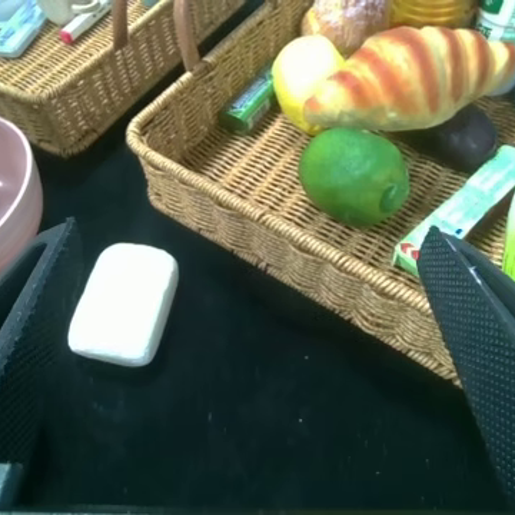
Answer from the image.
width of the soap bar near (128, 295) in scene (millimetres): 61
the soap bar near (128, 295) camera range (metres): 0.32
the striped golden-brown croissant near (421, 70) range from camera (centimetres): 30
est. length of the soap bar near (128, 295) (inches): 3
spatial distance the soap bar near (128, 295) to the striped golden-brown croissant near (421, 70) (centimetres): 24
